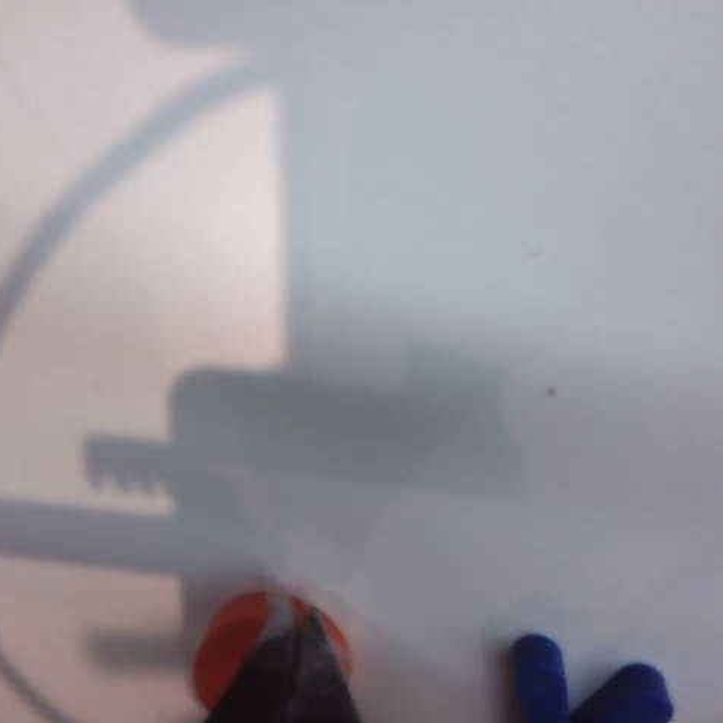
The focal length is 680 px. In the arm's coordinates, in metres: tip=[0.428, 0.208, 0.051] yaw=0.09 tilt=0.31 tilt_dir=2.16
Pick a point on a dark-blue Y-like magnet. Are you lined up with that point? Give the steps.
Dark-blue Y-like magnet: pixel (636, 698)
Going straight down, the gripper lands at: (313, 583)
Offset right in the picture ≈ 0.048 m
Offset up in the picture ≈ -0.010 m
Picture right, in the arm's axes = (cos(yaw), sin(yaw)) = (cos(0.09), sin(0.09)) = (0.996, 0.090)
Picture up, in the arm's axes = (-sin(yaw), cos(yaw)) = (-0.090, 0.996)
Move = offset right · picture right + offset up · picture up = 0.048 · (0.996, 0.090) + (-0.010) · (-0.090, 0.996) = (0.049, -0.006) m
Goal = tip + move = (0.428, 0.208) + (0.049, -0.006) = (0.477, 0.202) m
Distance to move = √(0.049² + (-0.006)²) = 0.049 m
Lined up (within 0.02 m)? 0.049 ≥ 0.02, so no
